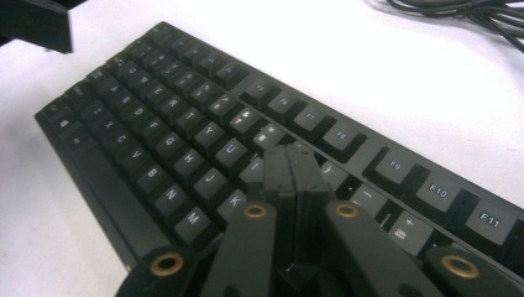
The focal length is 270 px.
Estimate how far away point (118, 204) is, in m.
0.140
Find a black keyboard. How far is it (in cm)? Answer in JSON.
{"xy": [162, 128], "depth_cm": 16.1}
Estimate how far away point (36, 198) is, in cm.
17.6
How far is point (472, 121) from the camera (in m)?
0.148
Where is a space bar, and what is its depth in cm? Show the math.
Pixel: (135, 225)
Endpoints: (104, 211), (130, 192)
Size in the image = √((130 - 104)² + (211 - 192)²) = 32 px
Actual size ≈ 1.7 cm
Distance = focal length · actual size / size in the image = 270 · 1.7 / 32 = 14.3 cm
